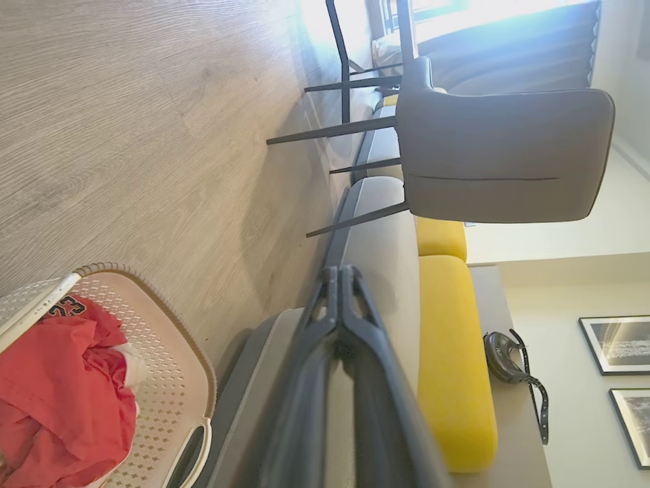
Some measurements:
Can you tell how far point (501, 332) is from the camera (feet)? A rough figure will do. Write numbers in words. Seven feet
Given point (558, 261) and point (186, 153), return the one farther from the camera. Point (558, 261)
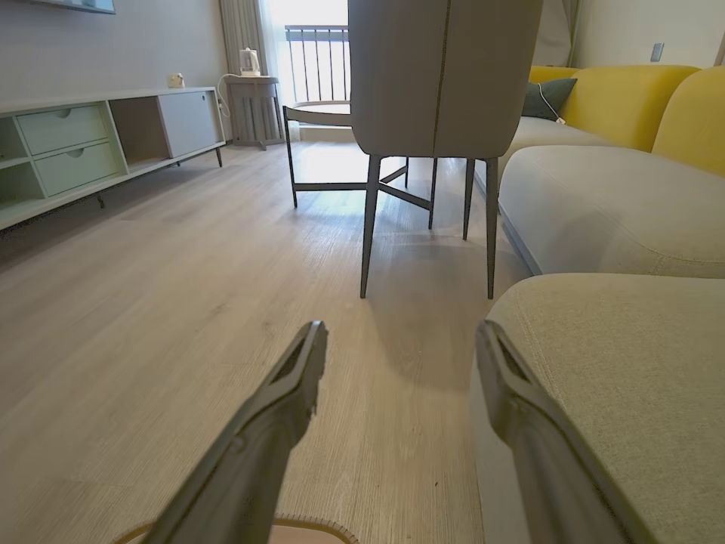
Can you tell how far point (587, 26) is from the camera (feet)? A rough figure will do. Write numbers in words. Nine feet
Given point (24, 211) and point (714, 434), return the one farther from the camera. Point (24, 211)
